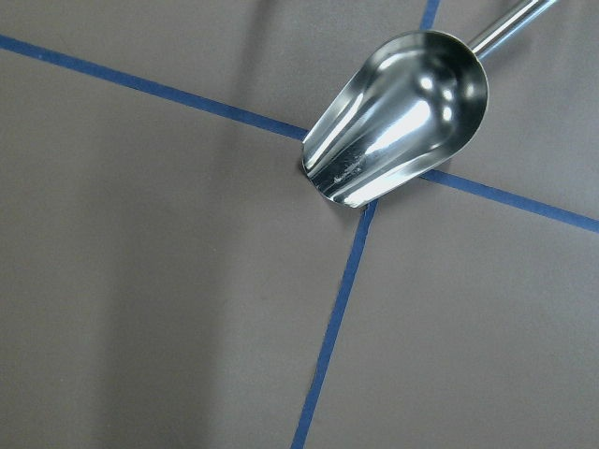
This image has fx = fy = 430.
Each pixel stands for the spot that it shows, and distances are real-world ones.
Any idea how far the point at (x=47, y=322) is from the point at (x=471, y=415)?
Answer: Around 36.1 cm, point to point.
The point at (x=148, y=93) is how far from the camera?
Answer: Close to 34.5 cm.
What's the camera depth reading for the point at (x=283, y=94)?
Answer: 35.2 cm or so.
distance from camera to the point at (x=360, y=167)?
Answer: Close to 34.0 cm.
How far back from the lens is the point at (x=47, y=322)?
Answer: Around 34.7 cm.
Between the point at (x=148, y=93) and the point at (x=360, y=167), what's the distance?
Answer: ~17.9 cm
How far away does the point at (x=68, y=281) sit from the point where this was shot?
Answer: Somewhere near 34.7 cm.
